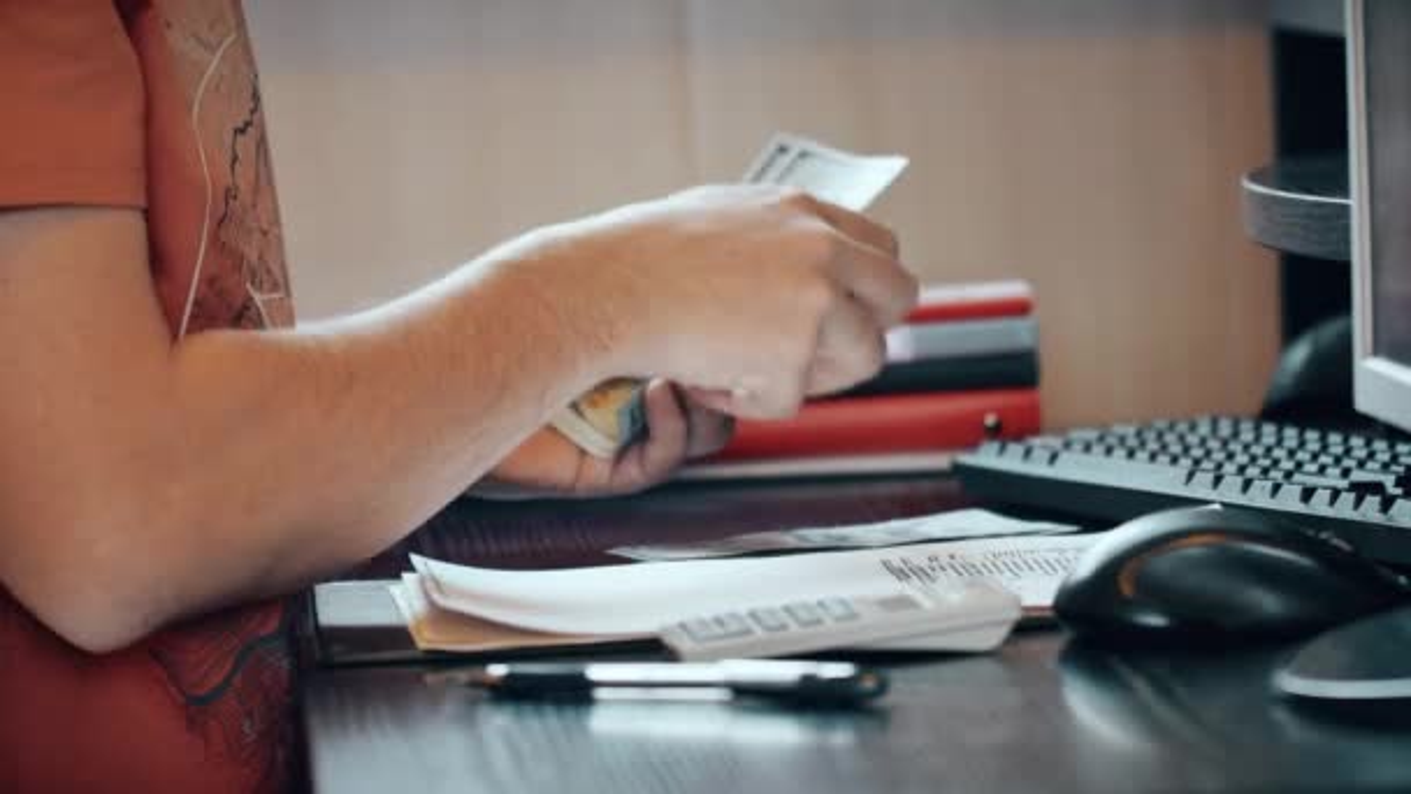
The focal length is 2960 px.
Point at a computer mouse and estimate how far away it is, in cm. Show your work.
Location: (1221, 581)
Edge pixels: (1059, 590), (1402, 581)
Size in the image = sqrt((1402 - 1059)**2 + (590 - 581)**2) = 343 px
True size ~ 10.6 cm
Distance from the camera = focal length * true size / size in the image = 2960 * 10.6 / 343 = 91.5 cm
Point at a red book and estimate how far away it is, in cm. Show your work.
Location: (889, 426)
Edge pixels: (715, 456), (1038, 409)
Size in the image = sqrt((1038 - 715)**2 + (456 - 409)**2) = 326 px
True size ~ 14.7 cm
Distance from the camera = focal length * true size / size in the image = 2960 * 14.7 / 326 = 133.5 cm
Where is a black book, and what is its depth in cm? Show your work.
Location: (952, 374)
Edge pixels: (834, 395), (1038, 365)
Size in the image = sqrt((1038 - 834)**2 + (395 - 365)**2) = 206 px
True size ~ 9.4 cm
Distance from the camera = focal length * true size / size in the image = 2960 * 9.4 / 206 = 135.1 cm
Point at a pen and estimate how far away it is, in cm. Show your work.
Location: (674, 679)
Edge pixels: (428, 679), (883, 683)
Size in the image = sqrt((883 - 428)**2 + (683 - 679)**2) = 455 px
True size ~ 13.7 cm
Distance from the camera = focal length * true size / size in the image = 2960 * 13.7 / 455 = 89.1 cm
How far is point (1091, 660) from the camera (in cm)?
90.5
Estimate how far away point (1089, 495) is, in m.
1.13
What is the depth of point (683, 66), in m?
1.51
